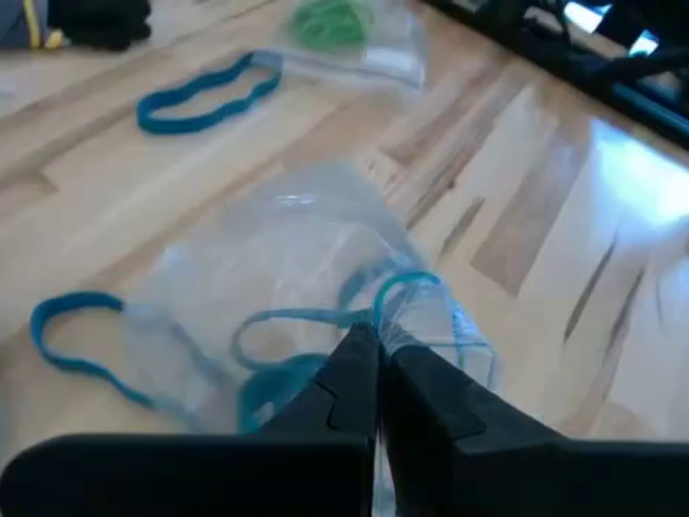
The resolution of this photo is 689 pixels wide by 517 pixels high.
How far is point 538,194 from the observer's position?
45.6cm

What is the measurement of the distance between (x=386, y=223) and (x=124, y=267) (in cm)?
20.1

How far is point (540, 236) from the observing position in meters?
0.422

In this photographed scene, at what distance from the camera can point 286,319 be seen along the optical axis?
1.016 feet

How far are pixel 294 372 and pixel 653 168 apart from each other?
48.1cm

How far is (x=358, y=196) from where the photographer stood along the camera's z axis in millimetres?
393

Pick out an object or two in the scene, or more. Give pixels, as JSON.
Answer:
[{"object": "clear plastic bag", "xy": [287, 273]}]

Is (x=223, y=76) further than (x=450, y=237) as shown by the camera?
Yes

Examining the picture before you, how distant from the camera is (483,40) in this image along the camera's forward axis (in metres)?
0.613

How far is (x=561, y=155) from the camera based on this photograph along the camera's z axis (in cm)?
50.3

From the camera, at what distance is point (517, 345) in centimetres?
34.7

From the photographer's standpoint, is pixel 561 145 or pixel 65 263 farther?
pixel 561 145

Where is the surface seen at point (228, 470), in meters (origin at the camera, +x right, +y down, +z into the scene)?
(-0.009, 0.016, 0.035)

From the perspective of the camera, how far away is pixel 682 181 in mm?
533

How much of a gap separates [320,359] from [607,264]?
28.3cm

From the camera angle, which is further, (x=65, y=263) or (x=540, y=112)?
(x=540, y=112)

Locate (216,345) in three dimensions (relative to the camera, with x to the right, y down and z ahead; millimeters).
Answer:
(-81, 55, 287)

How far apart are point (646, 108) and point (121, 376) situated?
626 millimetres
